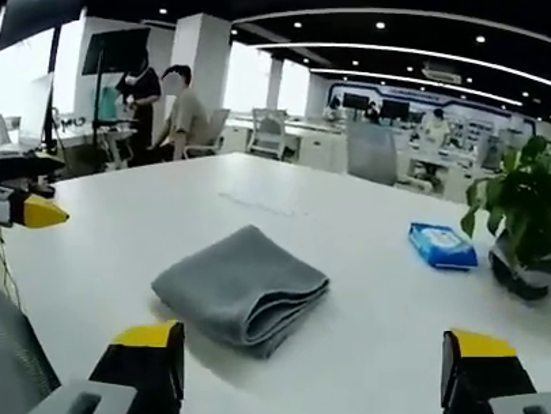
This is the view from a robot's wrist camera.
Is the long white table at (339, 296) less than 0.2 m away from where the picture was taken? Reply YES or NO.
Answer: NO.
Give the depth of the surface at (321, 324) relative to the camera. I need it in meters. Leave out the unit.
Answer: 0.33
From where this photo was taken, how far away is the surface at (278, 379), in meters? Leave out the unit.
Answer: 0.25
